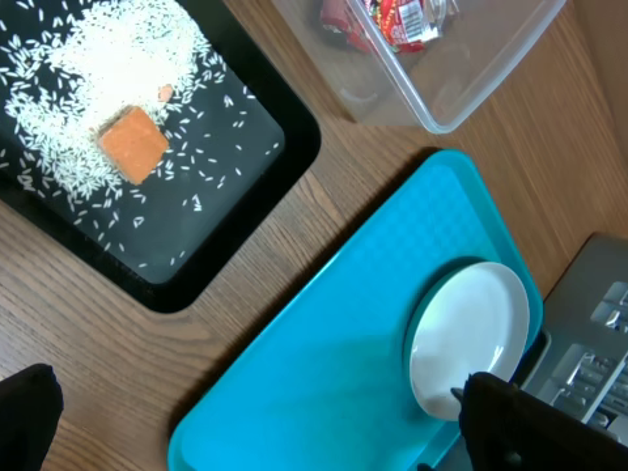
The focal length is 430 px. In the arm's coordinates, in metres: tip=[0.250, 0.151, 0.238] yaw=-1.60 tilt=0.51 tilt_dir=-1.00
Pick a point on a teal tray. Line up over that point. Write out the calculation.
Teal tray: pixel (308, 407)
Where the gripper would land: (122, 227)
Offset right in the image ≈ 0.167 m
Offset up in the image ≈ -0.190 m
Image right, in the arm's axes = (cos(yaw), sin(yaw)) = (cos(-1.60), sin(-1.60)) = (-0.029, -1.000)
Image up, in the arm's axes = (-sin(yaw), cos(yaw)) = (1.000, -0.029)
Move = offset right · image right + offset up · image up = 0.167 · (-0.029, -1.000) + (-0.190) · (1.000, -0.029) = (-0.195, -0.161) m
Goal = tip + move = (0.250, 0.151) + (-0.195, -0.161) = (0.055, -0.010) m
Length of the move = √((-0.195)² + (-0.161)²) = 0.253 m
Lined up to begin with (within 0.02 m)? 0.253 ≥ 0.02, so no
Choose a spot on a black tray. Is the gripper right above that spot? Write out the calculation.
Black tray: pixel (165, 283)
Where the gripper would land: (122, 227)
Offset right in the image ≈ 0.030 m
Offset up in the image ≈ -0.047 m
Image right, in the arm's axes = (cos(yaw), sin(yaw)) = (cos(-1.60), sin(-1.60)) = (-0.029, -1.000)
Image up, in the arm's axes = (-sin(yaw), cos(yaw)) = (1.000, -0.029)
Move = offset right · image right + offset up · image up = 0.030 · (-0.029, -1.000) + (-0.047) · (1.000, -0.029) = (-0.048, -0.029) m
Goal = tip + move = (0.250, 0.151) + (-0.048, -0.029) = (0.202, 0.122) m
Length of the move = √((-0.048)² + (-0.029)²) = 0.056 m
Lined up (within 0.02 m)? 0.056 ≥ 0.02, so no
